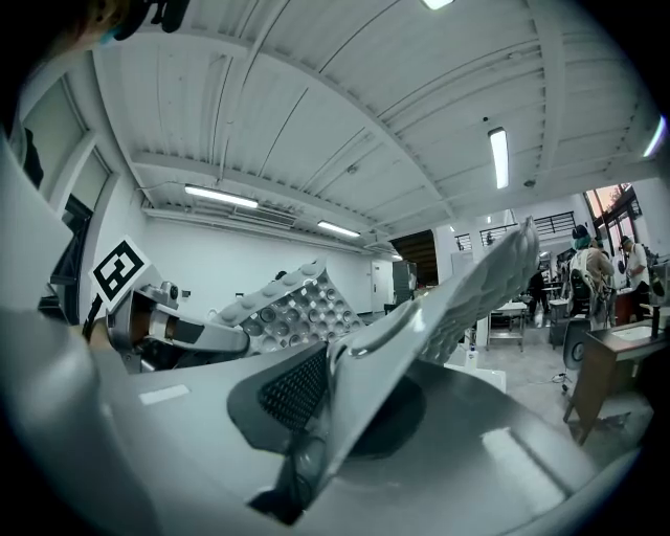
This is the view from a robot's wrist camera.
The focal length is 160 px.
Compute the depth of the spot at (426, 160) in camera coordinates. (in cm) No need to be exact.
173
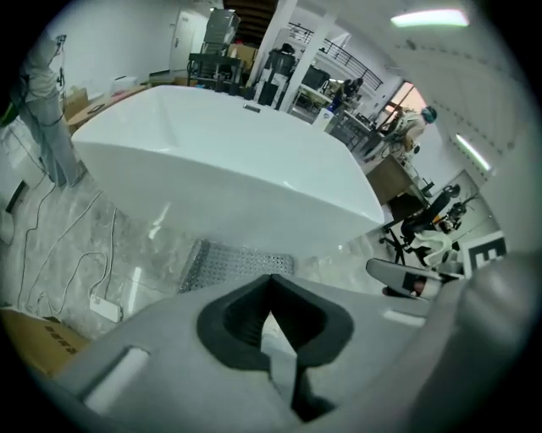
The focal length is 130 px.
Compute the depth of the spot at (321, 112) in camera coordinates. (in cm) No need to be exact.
68
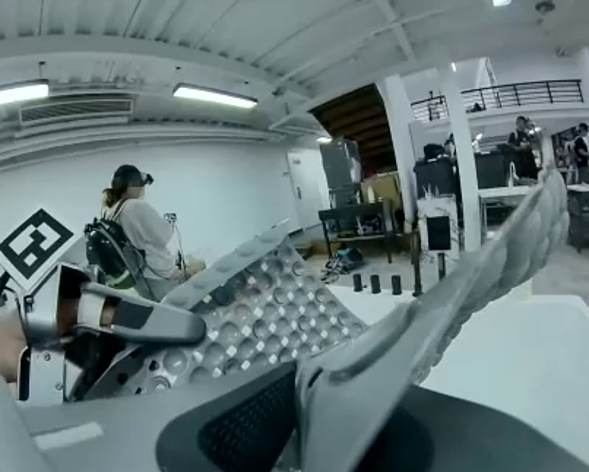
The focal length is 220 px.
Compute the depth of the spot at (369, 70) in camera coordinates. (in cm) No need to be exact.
276
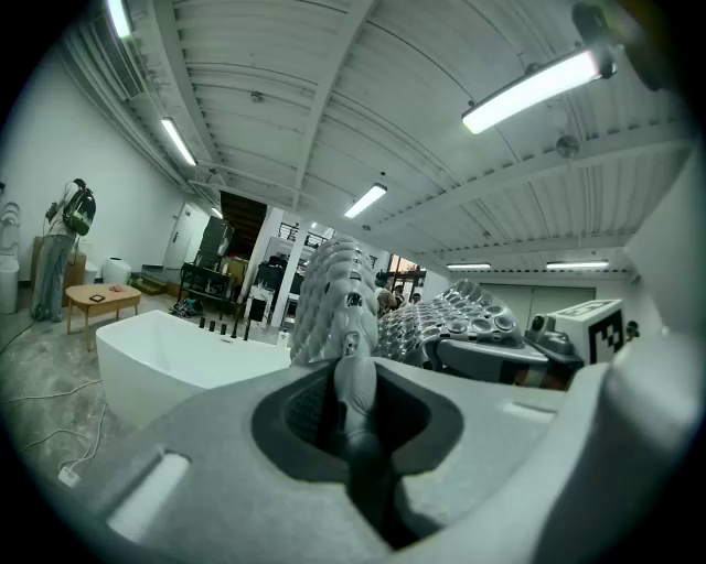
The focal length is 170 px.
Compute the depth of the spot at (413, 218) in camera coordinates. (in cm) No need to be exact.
263
